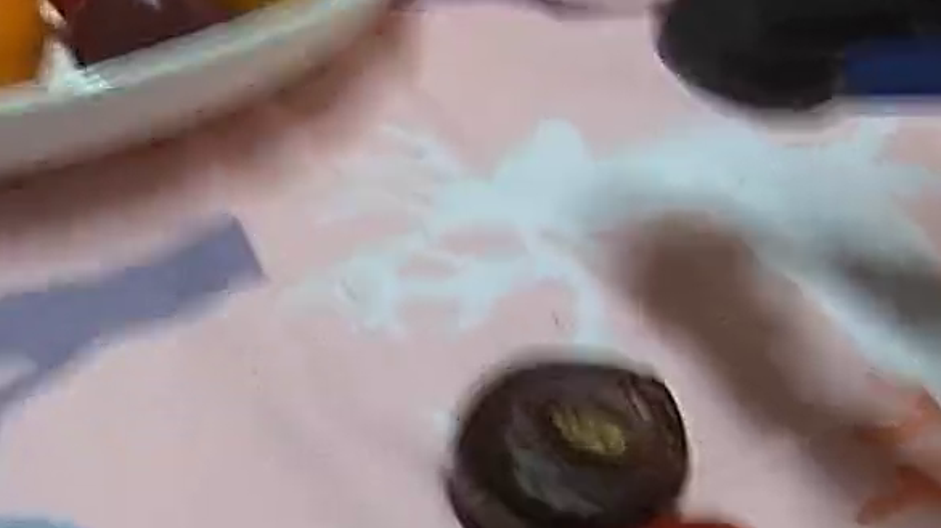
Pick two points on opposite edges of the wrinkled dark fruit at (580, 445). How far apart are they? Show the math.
Actual size ≈ 4.2 cm
Edge pixels: (464, 527), (666, 386)
Apparent size = √((666 − 464)² + (527 − 386)²) = 246 px
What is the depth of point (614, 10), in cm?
30.4
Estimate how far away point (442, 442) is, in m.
0.177
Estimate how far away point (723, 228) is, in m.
0.224
